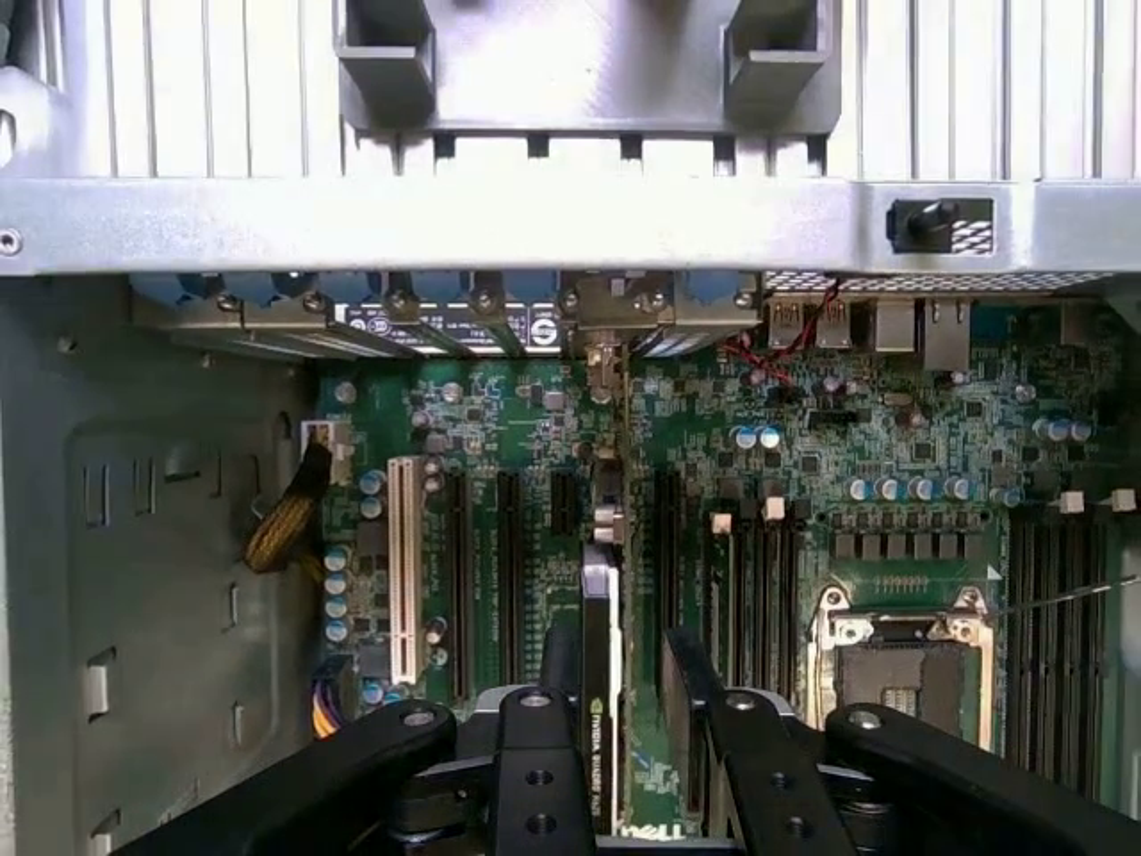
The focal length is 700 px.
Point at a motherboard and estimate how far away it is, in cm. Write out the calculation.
Position in the image: (842, 512)
Endpoints: (323, 616), (1102, 546)
Span in pixels = √((1102 − 323)² + (616 − 546)²) = 782 px
Physical span ≈ 31.1 cm
Distance = focal length × physical span ÷ span in pixels = 700 × 31.1 ÷ 782 = 27.8 cm
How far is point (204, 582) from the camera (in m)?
0.202
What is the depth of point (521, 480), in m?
0.273
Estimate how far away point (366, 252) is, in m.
0.123
